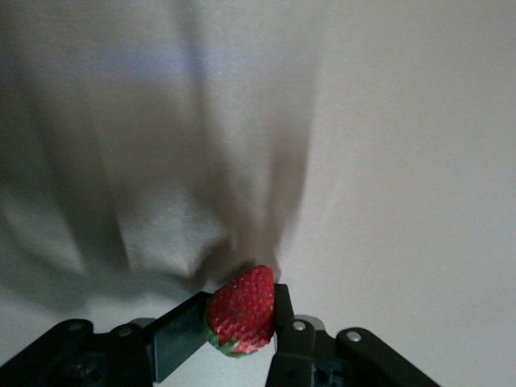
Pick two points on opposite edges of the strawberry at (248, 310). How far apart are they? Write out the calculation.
Actual size ≈ 2.8 cm
Edge pixels: (206, 310), (272, 310)
Apparent size = 272 - 206 = 66 px
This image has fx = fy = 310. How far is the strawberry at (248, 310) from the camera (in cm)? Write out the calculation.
Distance from the camera = focal length · actual size / apparent size = 310 · 2.8 / 66 = 13.2 cm
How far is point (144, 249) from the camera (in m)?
0.123
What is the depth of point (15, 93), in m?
0.082
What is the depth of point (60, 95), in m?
0.086
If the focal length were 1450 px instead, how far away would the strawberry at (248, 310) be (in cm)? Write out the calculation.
Distance from the camera = focal length · actual size / apparent size = 1450 · 2.8 / 66 = 61.5 cm
